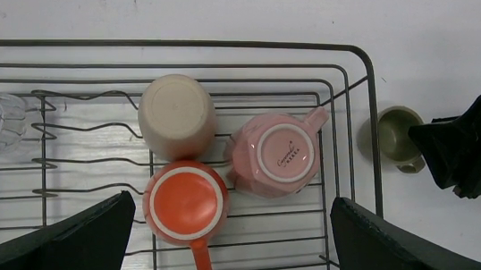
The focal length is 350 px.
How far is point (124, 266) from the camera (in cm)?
38.6
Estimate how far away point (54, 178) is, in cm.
38.1
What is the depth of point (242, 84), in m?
0.42
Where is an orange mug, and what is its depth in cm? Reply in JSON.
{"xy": [186, 197], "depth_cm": 27.7}
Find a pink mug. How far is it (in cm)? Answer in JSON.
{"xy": [274, 152], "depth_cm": 28.0}
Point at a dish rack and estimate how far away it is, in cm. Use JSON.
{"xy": [274, 257], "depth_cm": 41.0}
